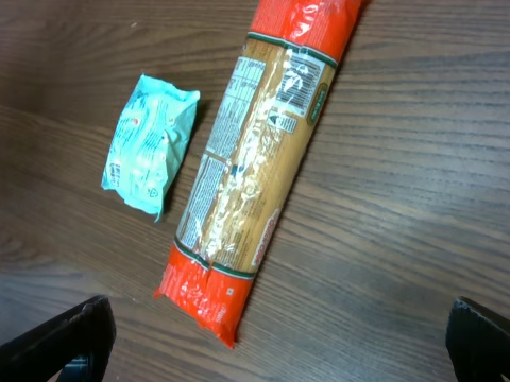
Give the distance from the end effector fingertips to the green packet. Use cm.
~27.3 centimetres
